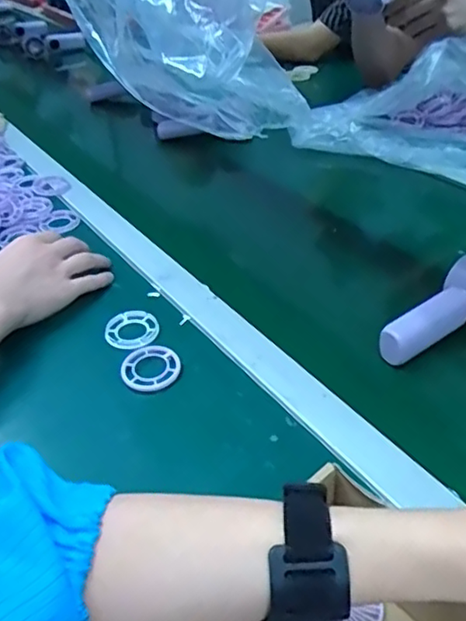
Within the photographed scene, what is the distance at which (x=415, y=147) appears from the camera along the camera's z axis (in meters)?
0.886

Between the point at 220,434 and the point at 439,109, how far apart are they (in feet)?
2.568

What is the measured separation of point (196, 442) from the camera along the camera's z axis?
1.630ft

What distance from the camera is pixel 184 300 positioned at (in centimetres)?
64.6

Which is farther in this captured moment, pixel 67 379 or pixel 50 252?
pixel 50 252

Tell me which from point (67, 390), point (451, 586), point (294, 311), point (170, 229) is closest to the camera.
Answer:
point (451, 586)

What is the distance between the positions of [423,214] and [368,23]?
363mm

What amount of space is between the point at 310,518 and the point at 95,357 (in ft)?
1.095

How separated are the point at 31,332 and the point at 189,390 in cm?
17.7

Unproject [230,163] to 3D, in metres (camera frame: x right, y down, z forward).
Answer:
(-0.005, -0.270, 1.094)

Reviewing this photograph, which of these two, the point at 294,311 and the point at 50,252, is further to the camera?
the point at 294,311

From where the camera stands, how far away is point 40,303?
23.48 inches

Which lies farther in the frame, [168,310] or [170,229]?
[170,229]

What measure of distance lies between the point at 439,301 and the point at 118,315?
0.311 m

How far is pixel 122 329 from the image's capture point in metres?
0.603

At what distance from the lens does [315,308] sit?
1.170 meters

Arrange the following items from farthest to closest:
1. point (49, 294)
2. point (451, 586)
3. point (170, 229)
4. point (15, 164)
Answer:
point (170, 229), point (15, 164), point (49, 294), point (451, 586)

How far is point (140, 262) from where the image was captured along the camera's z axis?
0.696m

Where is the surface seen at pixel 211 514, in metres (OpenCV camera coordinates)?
(-0.010, 0.095, 0.290)

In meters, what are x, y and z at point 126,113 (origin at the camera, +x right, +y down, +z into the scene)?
(-0.255, -0.469, 1.409)

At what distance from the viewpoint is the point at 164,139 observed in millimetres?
1036

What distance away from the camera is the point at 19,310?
0.573m

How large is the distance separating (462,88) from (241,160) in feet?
1.321
